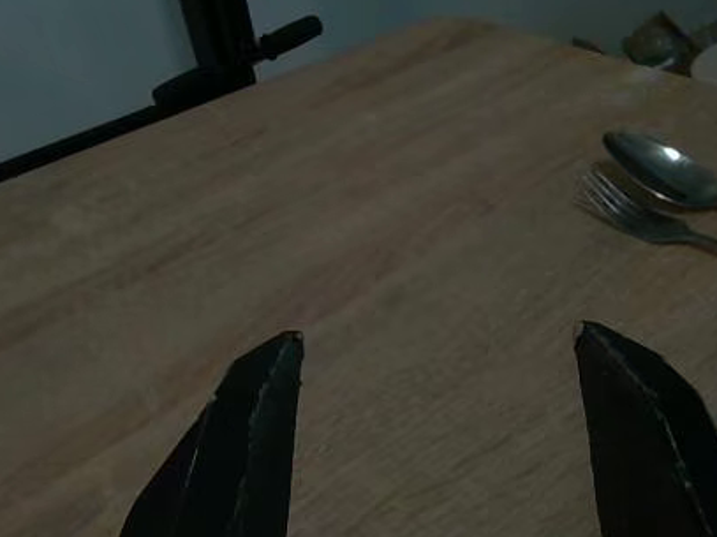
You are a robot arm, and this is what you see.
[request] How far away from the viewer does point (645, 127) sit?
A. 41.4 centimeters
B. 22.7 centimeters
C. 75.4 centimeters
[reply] A
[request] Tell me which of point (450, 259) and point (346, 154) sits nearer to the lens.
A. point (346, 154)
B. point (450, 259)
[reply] B
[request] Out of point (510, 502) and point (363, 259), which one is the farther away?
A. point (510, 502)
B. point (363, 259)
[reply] B
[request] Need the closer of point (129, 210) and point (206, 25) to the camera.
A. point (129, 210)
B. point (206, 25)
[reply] A
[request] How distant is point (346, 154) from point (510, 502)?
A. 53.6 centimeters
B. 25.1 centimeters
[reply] B
